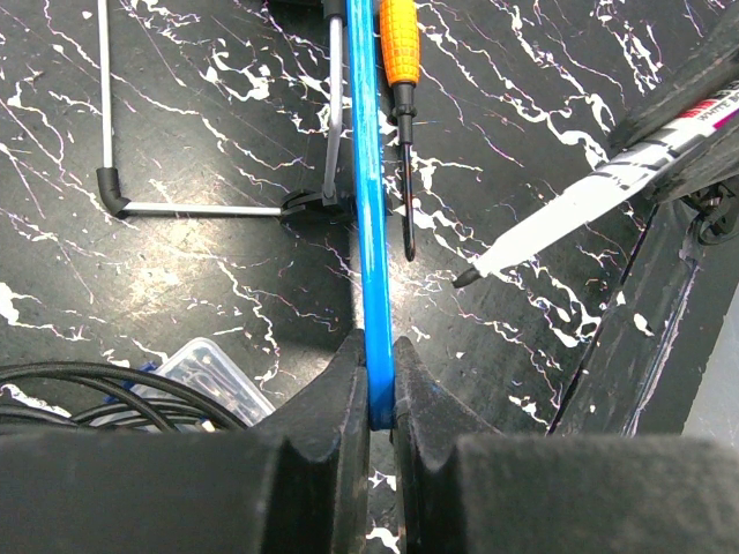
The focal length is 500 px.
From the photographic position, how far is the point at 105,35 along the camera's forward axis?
0.30 meters

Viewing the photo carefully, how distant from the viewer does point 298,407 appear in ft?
0.29

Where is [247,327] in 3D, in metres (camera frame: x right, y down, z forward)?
(-0.074, 0.031, 0.308)

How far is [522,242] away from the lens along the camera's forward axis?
11.7 cm

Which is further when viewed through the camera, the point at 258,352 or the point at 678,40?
the point at 678,40

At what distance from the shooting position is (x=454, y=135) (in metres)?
0.37

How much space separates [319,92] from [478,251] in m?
0.16

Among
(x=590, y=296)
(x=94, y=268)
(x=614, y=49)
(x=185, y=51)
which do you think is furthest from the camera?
(x=614, y=49)

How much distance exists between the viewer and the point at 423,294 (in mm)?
350

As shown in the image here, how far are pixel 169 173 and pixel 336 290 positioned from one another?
0.406 ft

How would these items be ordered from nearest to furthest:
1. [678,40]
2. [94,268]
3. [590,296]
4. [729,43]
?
[729,43] < [94,268] < [590,296] < [678,40]

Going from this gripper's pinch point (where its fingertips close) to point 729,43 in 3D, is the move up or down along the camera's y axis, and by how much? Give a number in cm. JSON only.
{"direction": "up", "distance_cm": 7.1}

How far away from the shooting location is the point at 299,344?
1.043 ft

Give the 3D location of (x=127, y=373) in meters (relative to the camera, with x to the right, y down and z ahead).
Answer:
(-0.111, 0.045, 0.233)

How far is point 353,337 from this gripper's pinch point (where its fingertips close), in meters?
0.01

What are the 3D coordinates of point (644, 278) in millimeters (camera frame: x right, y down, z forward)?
(242, 2, 426)

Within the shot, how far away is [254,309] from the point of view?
31.1 cm

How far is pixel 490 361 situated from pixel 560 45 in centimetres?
27.6

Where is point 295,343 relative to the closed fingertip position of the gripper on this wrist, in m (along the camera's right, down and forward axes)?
(-0.050, 0.023, 0.167)

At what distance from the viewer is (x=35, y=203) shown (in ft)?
0.91

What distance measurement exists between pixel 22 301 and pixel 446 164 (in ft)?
0.91

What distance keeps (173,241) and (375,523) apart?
0.22 metres

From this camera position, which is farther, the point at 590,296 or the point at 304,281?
the point at 590,296

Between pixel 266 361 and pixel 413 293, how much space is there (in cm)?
11.0

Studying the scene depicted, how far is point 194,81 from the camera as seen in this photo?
313 mm

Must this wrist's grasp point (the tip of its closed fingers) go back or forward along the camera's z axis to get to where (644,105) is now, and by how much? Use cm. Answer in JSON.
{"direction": "back", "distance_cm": 3.5}

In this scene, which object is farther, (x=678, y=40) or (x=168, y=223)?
(x=678, y=40)
